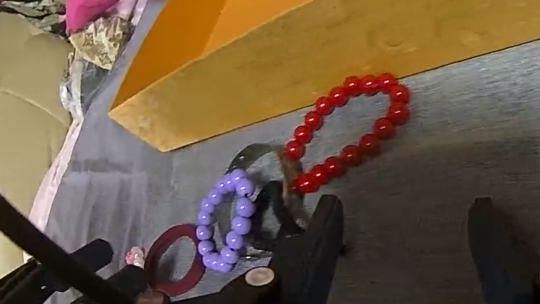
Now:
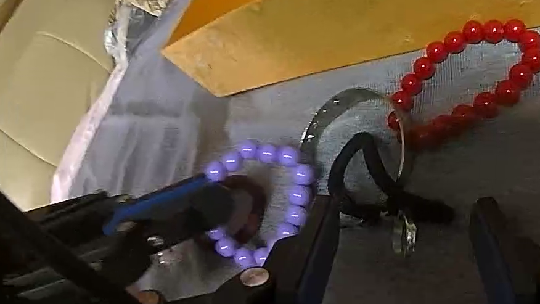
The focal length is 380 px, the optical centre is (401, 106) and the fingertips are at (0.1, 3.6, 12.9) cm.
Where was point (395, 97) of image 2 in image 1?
[288, 147]
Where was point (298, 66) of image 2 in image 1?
[228, 121]
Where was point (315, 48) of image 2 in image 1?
[237, 105]
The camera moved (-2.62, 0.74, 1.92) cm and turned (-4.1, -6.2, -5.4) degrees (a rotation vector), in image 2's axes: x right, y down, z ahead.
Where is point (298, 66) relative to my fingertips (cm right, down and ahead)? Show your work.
Match in image 1: (228, 121)
Lens distortion: too large to triangulate
Depth ≈ 21.2 cm
Right of the camera ≈ -5.9 cm
Down from the camera ≈ -2.3 cm
From the fingertips = (right, down, depth) - fingertips = (-5.9, -2.3, 21.2) - (0.1, 3.6, 12.9) = (-6.0, -5.9, 8.3) cm
Is that point where the fingertips would close? no
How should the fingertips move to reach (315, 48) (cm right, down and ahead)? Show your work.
Match in image 1: (237, 105)
Lens distortion: too large to triangulate
Depth ≈ 19.4 cm
Right of the camera ≈ -4.5 cm
Down from the camera ≈ -3.1 cm
From the fingertips = (right, down, depth) - fingertips = (-4.5, -3.1, 19.4) - (0.1, 3.6, 12.9) = (-4.6, -6.7, 6.5) cm
Is that point where the fingertips would close? no
